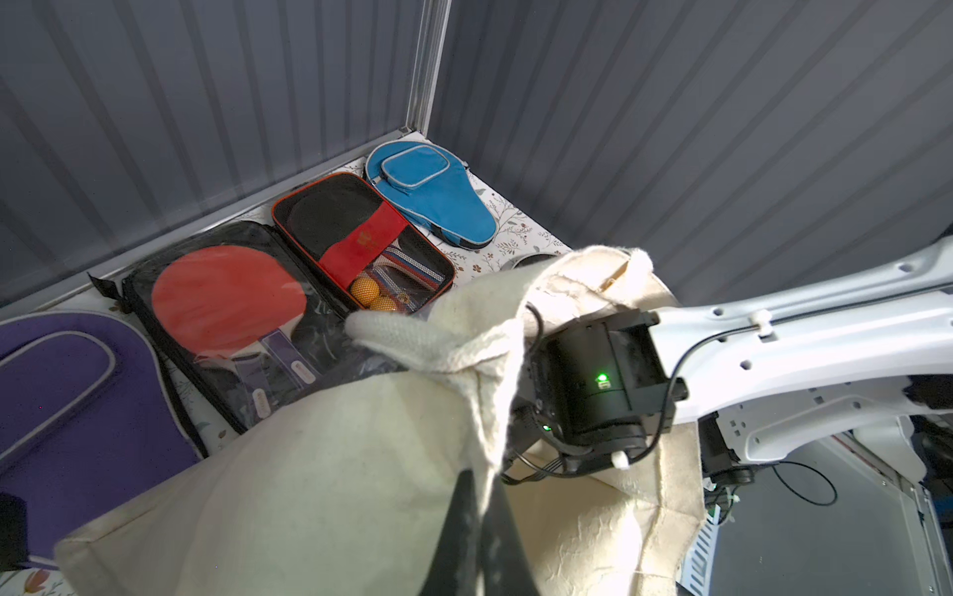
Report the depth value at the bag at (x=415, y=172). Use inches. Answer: ~25 inches
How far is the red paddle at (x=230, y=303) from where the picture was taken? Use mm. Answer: ~416 millimeters
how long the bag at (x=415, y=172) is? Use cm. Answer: ~29 centimeters
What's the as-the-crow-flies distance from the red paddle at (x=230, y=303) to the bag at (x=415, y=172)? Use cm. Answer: ~37 centimeters
